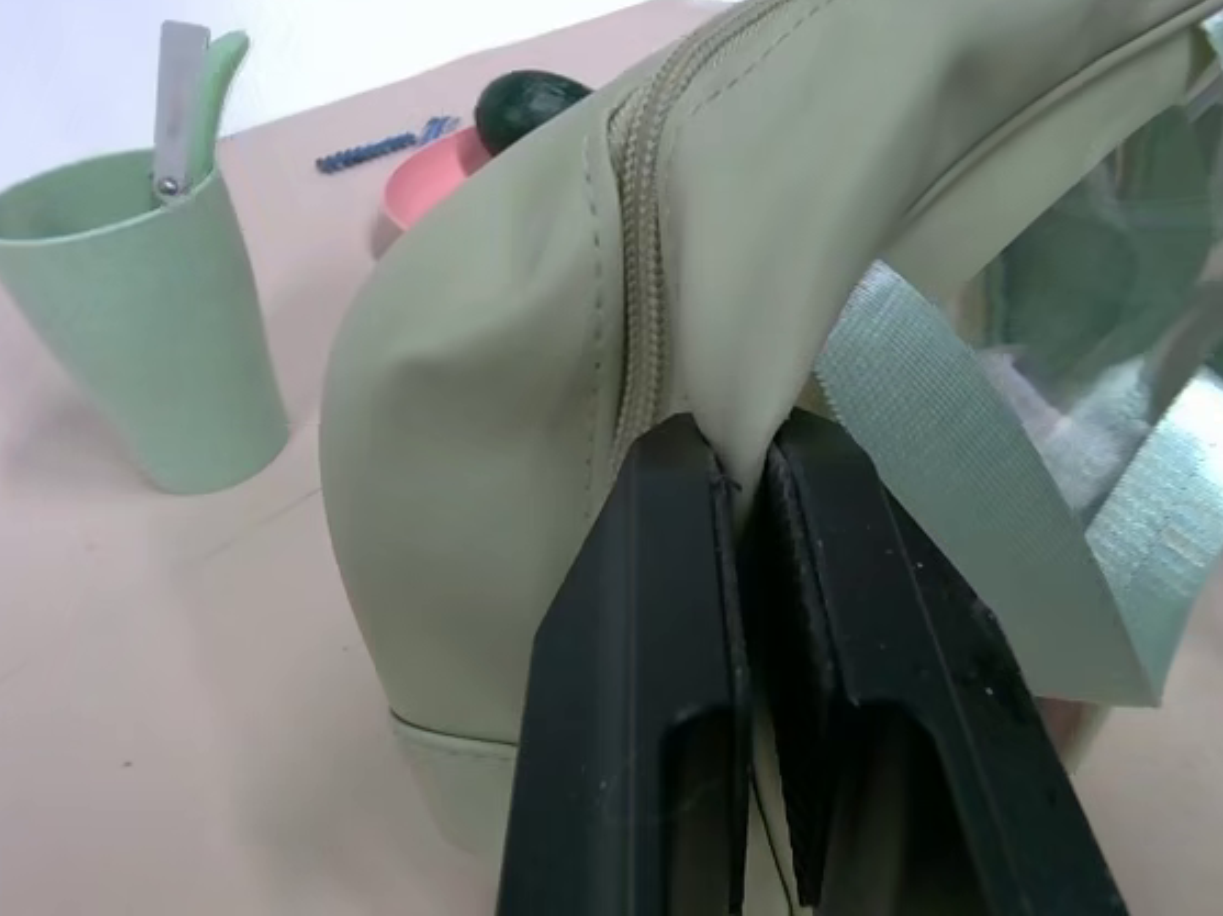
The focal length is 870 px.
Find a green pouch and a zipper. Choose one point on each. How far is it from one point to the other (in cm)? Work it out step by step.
Green pouch: pixel (137, 291), depth ≈ 26.3 cm
Zipper: pixel (640, 119), depth ≈ 10.7 cm
Gap across the image ≈ 15.7 cm
Depth gap = 26.3 - 10.7 = 15.6 cm
Straight-line distance = √(gap across the image² + depth gap²) = √(15.7² + 15.6²) = 22.1 cm
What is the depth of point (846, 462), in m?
0.077
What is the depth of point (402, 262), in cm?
11.3
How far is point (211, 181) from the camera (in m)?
0.276
